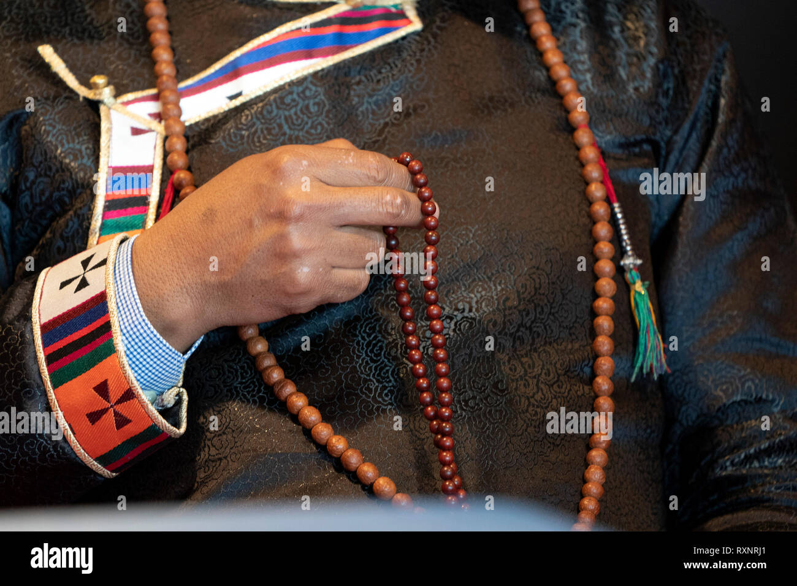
Prompt: How much distance separates the camera from the striped fabric band near <92, 365>? Tell me briefly.
Response: I'd estimate 0.523 m.

Prompt: i need the depth for the red cord near <605, 172>
Tell me briefly.
Response: Approximately 0.632 m.

Prompt: how much farther is pixel <731, 16> compared to pixel <718, 321>
Tell me briefly.
Response: Roughly 0.190 m farther from the camera.

